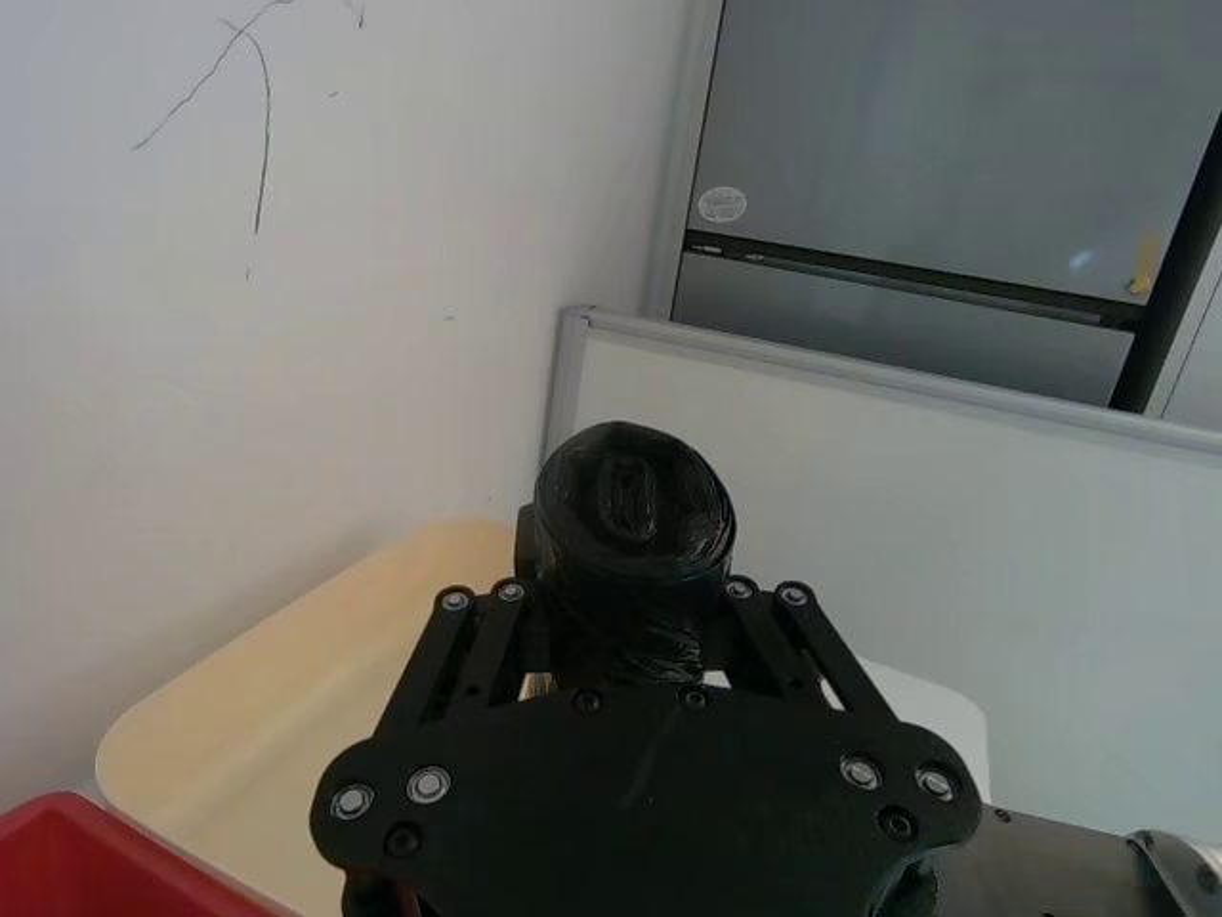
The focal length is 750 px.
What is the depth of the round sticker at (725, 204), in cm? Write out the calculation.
Actual span ~ 6.9 cm
Opposite edges: (695, 204), (745, 204)
Span in pixels = 745 - 695 = 50 px
Distance from the camera = focal length * actual span / span in pixels = 750 * 6.9 / 50 = 103.5 cm
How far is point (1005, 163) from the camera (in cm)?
95.1
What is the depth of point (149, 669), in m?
0.46
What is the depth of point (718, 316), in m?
1.09
